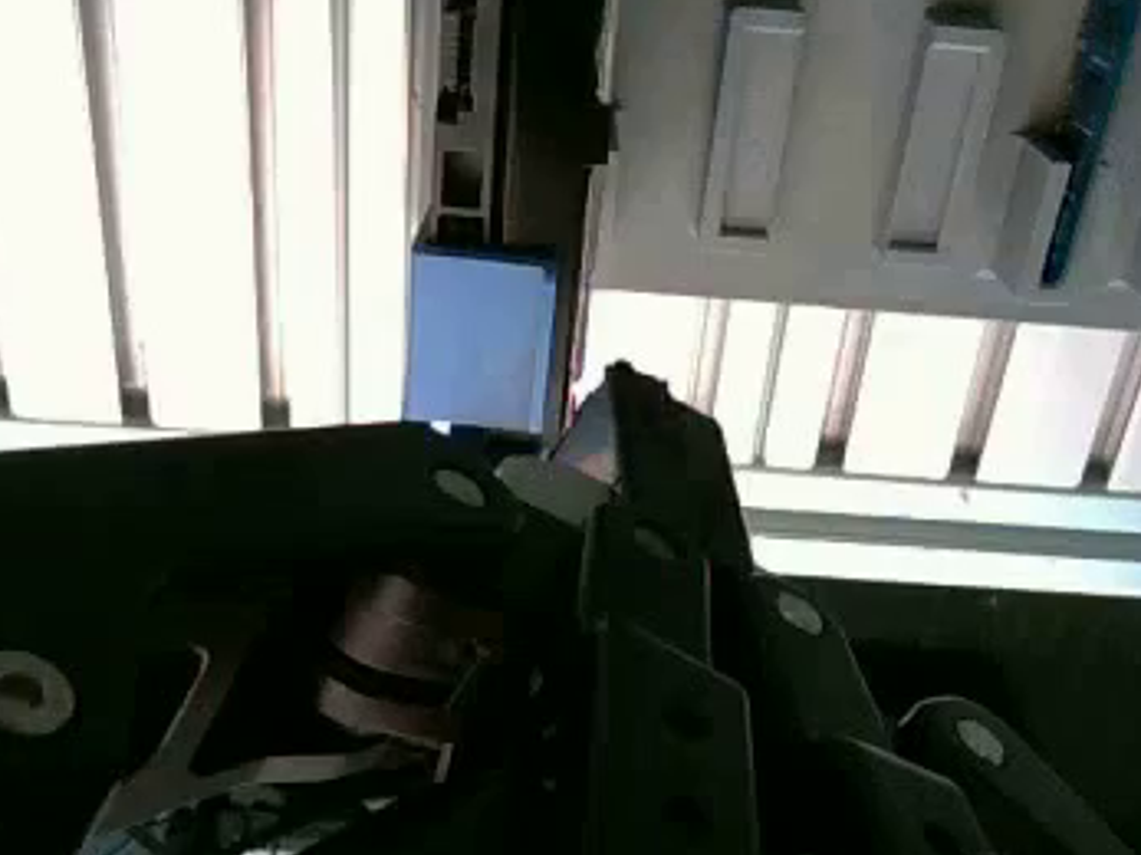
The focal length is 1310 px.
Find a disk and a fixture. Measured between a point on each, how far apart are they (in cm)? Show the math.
Disk: at (485, 340), depth ≈ 18.9 cm
Fixture: at (919, 1), depth ≈ 29.8 cm
Gap across the image ≈ 13.4 cm
Depth gap = 29.8 - 18.9 = 10.9 cm
Total distance = √(gap across the image² + depth gap²) = √(13.4² + 10.9²) = 17.3 cm
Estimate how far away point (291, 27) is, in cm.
31.1
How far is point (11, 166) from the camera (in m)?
0.329
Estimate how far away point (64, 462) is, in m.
0.092
